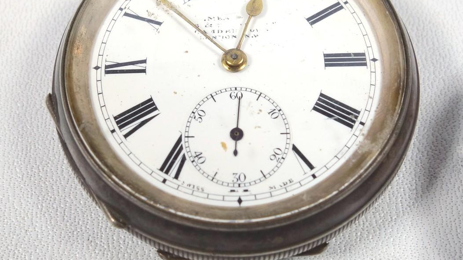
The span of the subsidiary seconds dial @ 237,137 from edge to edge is 1.5 centimeters.
